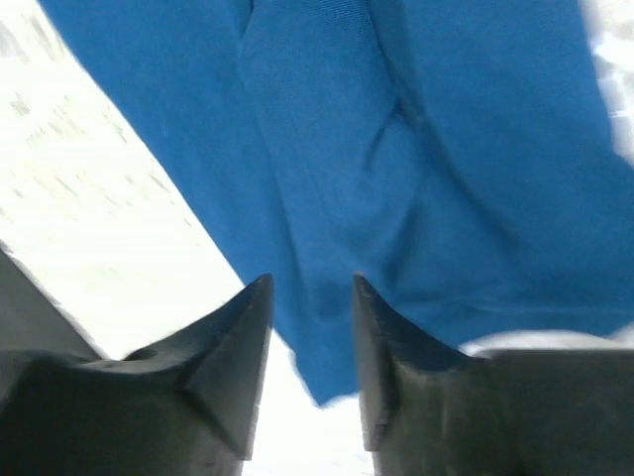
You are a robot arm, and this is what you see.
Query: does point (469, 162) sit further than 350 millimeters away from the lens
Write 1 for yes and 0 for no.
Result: 0
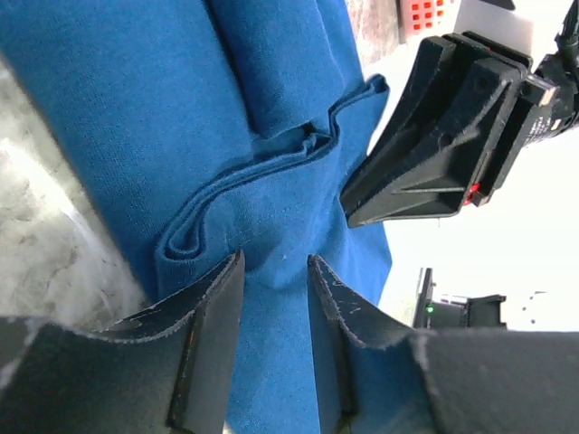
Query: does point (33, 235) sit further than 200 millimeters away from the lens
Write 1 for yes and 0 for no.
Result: 0
